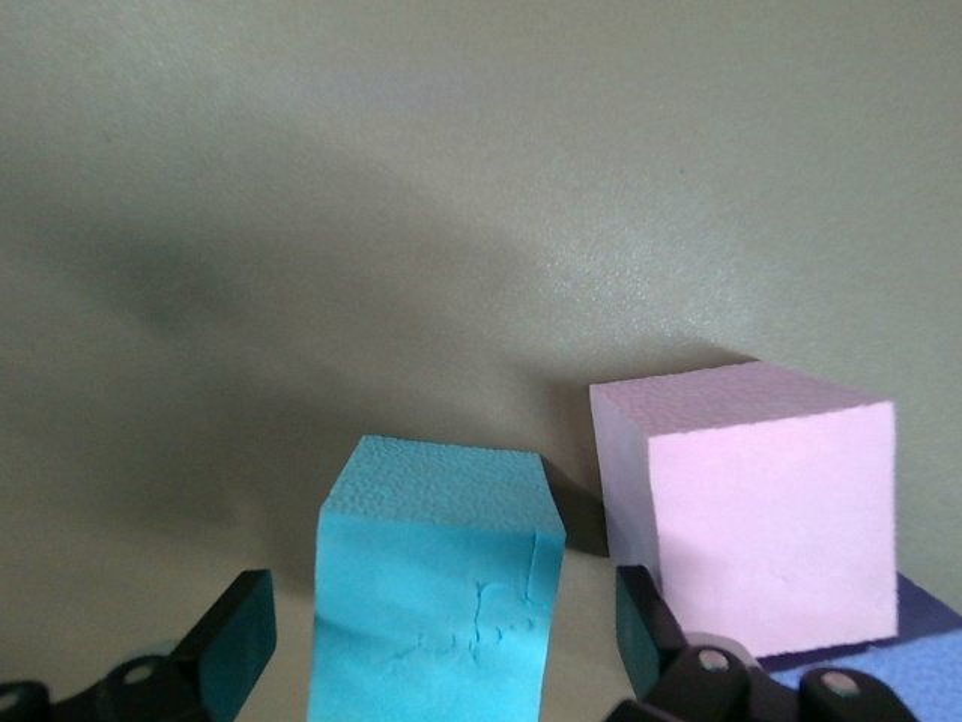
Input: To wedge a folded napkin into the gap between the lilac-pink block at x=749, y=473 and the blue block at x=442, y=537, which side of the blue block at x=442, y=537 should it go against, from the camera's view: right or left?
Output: Right.
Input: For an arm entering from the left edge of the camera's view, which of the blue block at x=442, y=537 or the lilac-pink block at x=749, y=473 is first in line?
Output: The blue block.
